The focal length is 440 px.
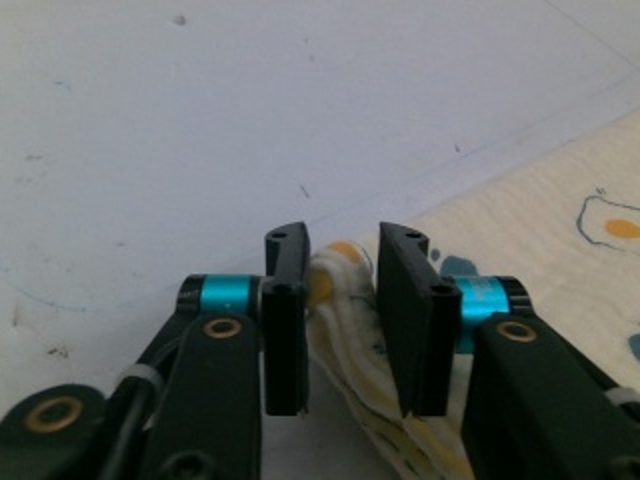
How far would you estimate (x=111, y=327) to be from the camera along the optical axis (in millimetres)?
112

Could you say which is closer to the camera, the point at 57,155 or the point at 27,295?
the point at 27,295

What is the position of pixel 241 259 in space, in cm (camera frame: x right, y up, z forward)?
(-2.4, -0.6, 13.0)

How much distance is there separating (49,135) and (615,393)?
16.5 centimetres

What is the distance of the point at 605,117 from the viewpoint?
0.654ft

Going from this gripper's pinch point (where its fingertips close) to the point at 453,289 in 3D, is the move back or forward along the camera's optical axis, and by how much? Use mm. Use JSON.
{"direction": "back", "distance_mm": 40}

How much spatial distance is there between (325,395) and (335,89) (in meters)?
0.12

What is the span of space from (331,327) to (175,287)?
5.3 centimetres

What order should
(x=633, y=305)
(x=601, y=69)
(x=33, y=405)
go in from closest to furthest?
(x=33, y=405), (x=633, y=305), (x=601, y=69)

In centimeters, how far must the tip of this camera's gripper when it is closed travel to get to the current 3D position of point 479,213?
4.8

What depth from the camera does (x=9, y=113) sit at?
14.3cm

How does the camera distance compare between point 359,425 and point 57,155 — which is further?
point 57,155

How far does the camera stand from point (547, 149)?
7.12 inches

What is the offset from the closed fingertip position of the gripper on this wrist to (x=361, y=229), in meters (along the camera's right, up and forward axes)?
(0.009, 0.011, 0.030)

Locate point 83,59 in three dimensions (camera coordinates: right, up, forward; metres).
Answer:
(-0.092, 0.070, 0.163)

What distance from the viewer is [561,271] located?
11.5cm

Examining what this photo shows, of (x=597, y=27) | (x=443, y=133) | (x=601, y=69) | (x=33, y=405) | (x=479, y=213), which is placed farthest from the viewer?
(x=597, y=27)

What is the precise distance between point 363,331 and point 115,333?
67 mm

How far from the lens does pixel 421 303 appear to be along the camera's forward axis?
0.07 m

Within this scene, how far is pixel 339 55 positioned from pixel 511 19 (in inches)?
4.20

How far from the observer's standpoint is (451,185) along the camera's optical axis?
161 mm

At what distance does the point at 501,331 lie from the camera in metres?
0.07

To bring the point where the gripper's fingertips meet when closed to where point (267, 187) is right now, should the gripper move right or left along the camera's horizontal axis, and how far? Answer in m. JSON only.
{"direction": "left", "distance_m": 0.022}

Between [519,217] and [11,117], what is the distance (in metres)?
0.17

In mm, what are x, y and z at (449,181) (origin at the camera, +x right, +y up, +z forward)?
(47, 22, 162)

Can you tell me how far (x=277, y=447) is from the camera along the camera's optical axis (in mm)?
105

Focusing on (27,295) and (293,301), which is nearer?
(293,301)
